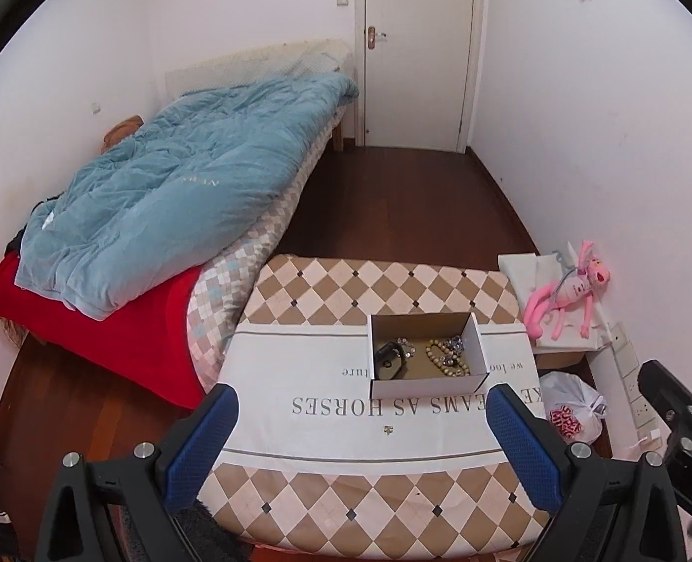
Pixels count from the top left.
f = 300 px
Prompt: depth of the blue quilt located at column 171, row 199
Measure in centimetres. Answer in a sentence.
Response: From the lens, the blue quilt located at column 171, row 199 is about 58.6 centimetres away.

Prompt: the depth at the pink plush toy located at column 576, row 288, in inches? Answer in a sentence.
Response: The pink plush toy located at column 576, row 288 is at a depth of 32.1 inches.

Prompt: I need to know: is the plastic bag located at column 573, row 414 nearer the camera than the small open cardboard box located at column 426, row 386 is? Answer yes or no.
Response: no

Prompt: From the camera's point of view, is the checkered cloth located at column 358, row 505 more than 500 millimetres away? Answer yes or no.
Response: no

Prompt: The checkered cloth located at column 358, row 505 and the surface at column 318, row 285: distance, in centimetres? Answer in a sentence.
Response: The distance of the checkered cloth located at column 358, row 505 from the surface at column 318, row 285 is about 43.2 centimetres.

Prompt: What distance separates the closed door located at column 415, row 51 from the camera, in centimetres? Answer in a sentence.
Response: Measured from the camera, the closed door located at column 415, row 51 is 175.6 centimetres away.

